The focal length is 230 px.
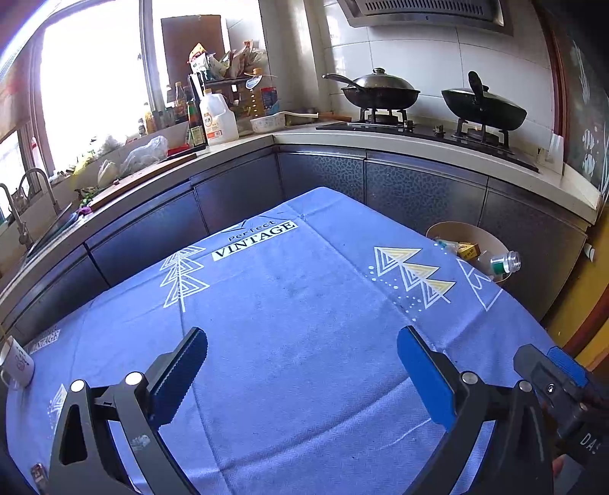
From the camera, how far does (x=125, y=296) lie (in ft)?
1.175

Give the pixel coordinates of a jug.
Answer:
[217, 118]

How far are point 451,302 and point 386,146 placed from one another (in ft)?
1.574

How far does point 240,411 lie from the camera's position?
0.650 feet

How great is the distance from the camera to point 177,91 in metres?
0.857

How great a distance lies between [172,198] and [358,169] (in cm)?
57.7

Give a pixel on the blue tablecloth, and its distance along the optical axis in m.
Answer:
[289, 305], 0.300 m

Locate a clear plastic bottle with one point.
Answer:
[501,263]

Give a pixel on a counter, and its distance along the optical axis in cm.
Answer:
(419, 147), 49.7 cm

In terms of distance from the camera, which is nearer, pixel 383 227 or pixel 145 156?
pixel 383 227

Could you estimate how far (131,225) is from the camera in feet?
1.723

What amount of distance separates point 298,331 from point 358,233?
214mm

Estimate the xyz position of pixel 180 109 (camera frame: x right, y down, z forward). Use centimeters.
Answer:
(-62.8, -80.1, 91.3)

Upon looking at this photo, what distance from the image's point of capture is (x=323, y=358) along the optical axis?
23.8 cm

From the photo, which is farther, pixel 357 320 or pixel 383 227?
pixel 383 227

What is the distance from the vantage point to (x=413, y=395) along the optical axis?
7.39 inches

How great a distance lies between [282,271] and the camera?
0.353 meters

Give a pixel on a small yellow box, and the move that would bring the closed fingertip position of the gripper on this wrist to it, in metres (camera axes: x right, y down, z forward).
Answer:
(466,249), offset (0.326, -0.060, 0.245)

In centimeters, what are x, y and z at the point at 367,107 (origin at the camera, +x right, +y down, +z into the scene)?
(24.2, -56.3, 69.0)

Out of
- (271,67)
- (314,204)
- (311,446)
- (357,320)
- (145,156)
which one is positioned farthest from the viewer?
(271,67)

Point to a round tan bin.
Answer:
(491, 238)

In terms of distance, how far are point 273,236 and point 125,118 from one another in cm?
109.7

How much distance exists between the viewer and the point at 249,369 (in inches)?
9.24
